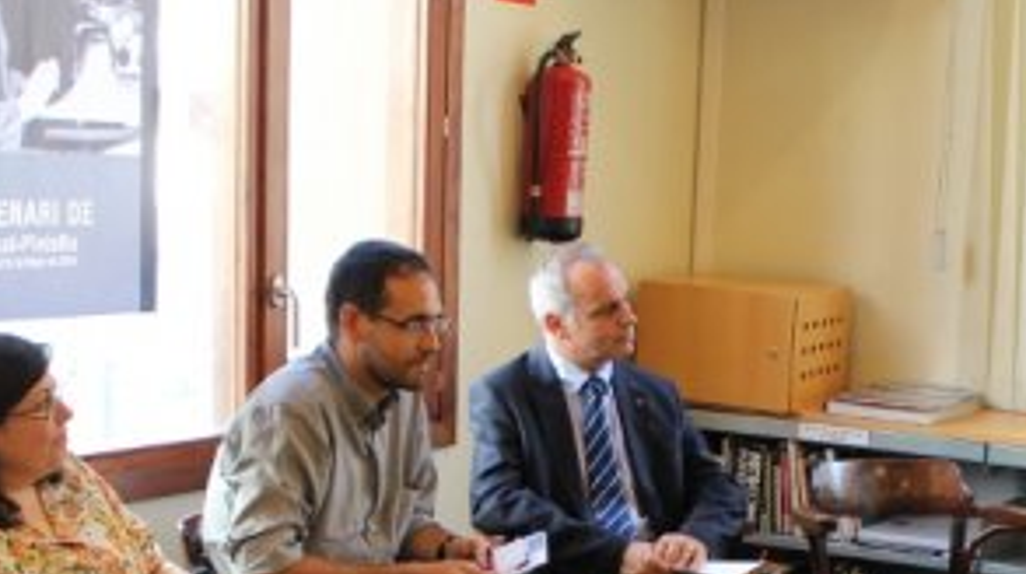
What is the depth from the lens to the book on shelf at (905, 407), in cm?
501.2
